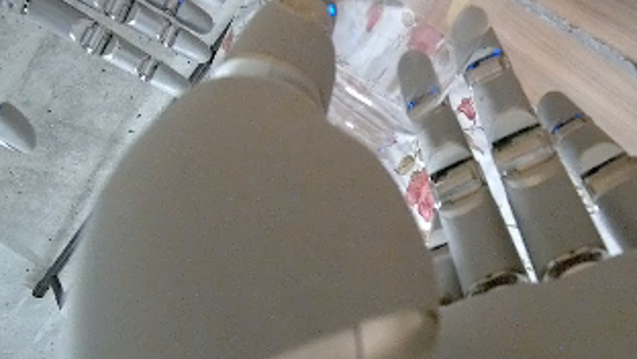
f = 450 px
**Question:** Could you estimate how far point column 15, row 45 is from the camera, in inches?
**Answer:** 30.3 inches

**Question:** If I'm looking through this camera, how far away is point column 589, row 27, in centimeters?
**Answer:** 21.3 centimeters

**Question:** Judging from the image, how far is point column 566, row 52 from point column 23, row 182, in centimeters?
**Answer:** 92.4 centimeters

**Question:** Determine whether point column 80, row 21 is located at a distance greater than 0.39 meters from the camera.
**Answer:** nope

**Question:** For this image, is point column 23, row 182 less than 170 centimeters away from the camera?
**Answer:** yep

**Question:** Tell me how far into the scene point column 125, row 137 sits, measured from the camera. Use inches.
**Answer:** 37.8 inches

